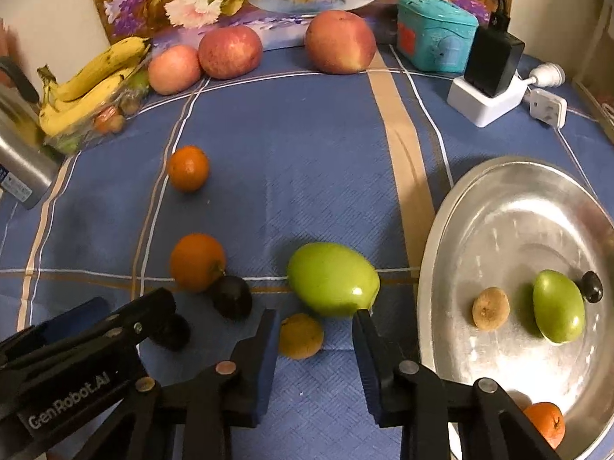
Counting pixel columns from the left edge, does the green fruit near (330, 276) sit in a lower-numbered column than the dark fruit near (230, 294)? Answer: no
In this photo, which way should my eyes move to go from the green fruit near (330, 276) to the dark fruit near (230, 294), left or right? Answer: left
